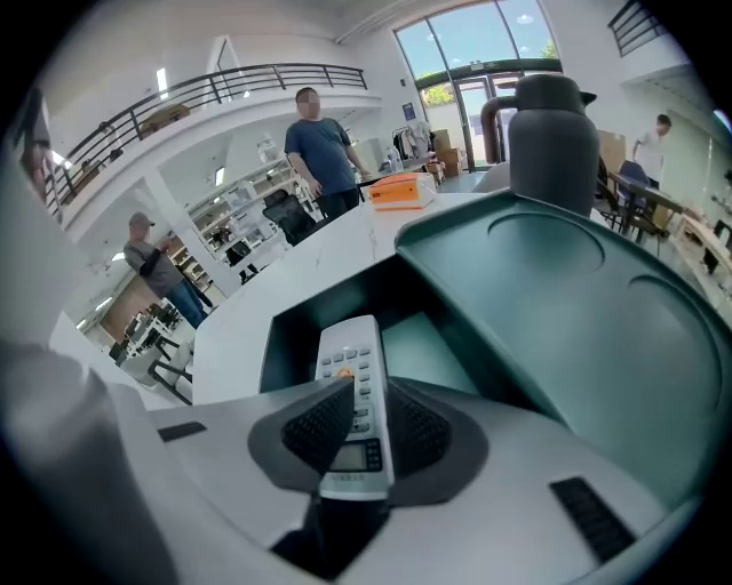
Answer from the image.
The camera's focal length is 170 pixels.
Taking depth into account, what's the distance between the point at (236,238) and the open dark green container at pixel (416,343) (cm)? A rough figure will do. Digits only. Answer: 306
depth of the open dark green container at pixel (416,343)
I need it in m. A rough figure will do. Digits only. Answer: 0.14
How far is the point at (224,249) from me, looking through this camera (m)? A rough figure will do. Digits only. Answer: 2.07
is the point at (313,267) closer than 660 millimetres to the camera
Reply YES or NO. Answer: YES
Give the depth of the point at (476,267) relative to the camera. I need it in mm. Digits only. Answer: 92
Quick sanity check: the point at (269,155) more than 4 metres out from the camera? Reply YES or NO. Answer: NO
